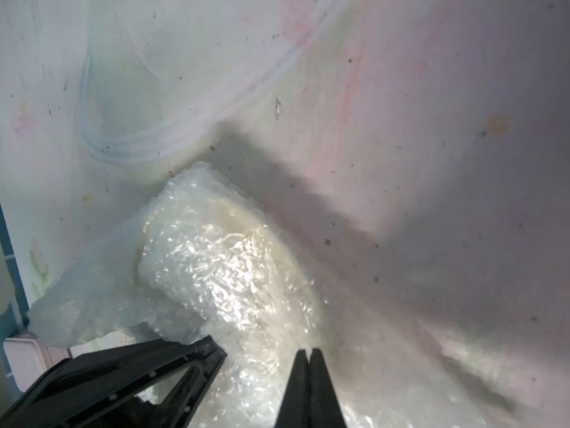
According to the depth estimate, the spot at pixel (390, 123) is 0.090m from the camera.
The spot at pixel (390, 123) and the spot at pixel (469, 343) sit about 0.085m from each other.
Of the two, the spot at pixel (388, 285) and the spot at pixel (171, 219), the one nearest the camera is the spot at pixel (388, 285).
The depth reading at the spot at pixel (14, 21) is 0.249m.
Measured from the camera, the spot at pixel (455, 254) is 0.085m away.
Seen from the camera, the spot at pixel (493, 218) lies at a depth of 0.078m.
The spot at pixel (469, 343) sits 0.087m from the camera.
